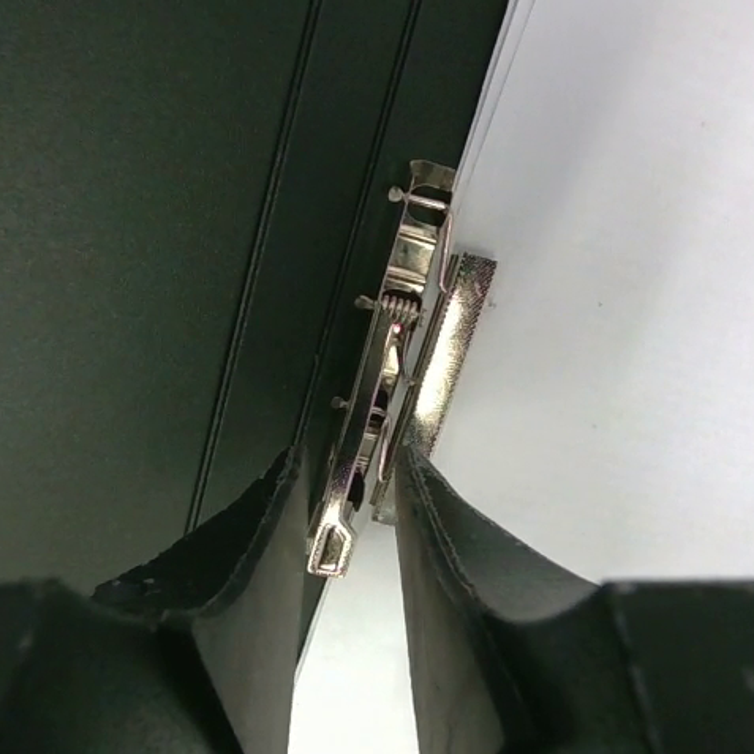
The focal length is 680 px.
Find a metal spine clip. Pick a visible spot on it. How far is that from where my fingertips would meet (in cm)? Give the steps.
Where the fingertips would meet: at (351, 461), depth ≈ 14.9 cm
Metal spine clip: at (408, 299), depth ≈ 15.7 cm
Ahead = object depth − fingertip depth = 15.7 − 14.9 = 0.8 cm
Right of the fingertips ≈ 1.3 cm
Down from the fingertips ≈ -3.6 cm
Distance = √(ahead² + right² + down²) = √(0.8² + 1.3² + (-3.6)²) = 3.9 cm
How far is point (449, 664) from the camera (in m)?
0.056
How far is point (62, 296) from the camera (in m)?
0.148
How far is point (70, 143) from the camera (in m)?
0.139
